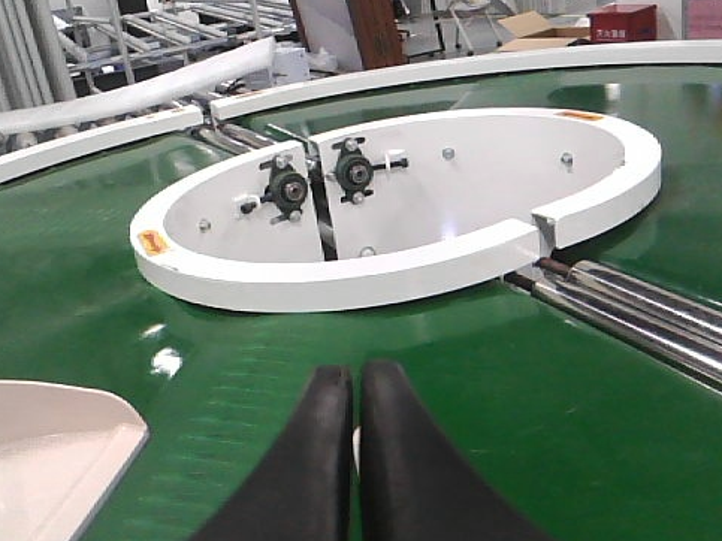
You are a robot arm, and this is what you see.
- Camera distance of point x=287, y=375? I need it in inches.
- Its depth is about 23.1 inches.
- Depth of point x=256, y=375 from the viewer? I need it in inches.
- Depth: 23.4 inches.
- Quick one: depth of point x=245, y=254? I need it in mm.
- About 1055 millimetres.
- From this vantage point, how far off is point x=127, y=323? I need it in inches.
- 28.2 inches or so.
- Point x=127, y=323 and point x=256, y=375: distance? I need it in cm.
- About 19.0 centimetres.
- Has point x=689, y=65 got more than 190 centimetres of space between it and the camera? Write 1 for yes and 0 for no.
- 0
